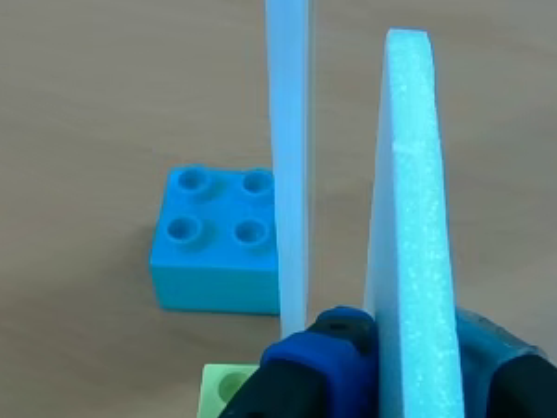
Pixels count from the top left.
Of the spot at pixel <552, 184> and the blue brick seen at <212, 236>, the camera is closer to the blue brick seen at <212, 236>.
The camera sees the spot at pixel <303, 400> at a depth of 9 cm.
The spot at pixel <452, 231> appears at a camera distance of 20 cm.
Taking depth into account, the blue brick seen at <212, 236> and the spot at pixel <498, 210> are 8 cm apart.
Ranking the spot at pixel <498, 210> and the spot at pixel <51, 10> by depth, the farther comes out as the spot at pixel <51, 10>.
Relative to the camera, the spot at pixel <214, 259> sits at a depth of 17 cm.
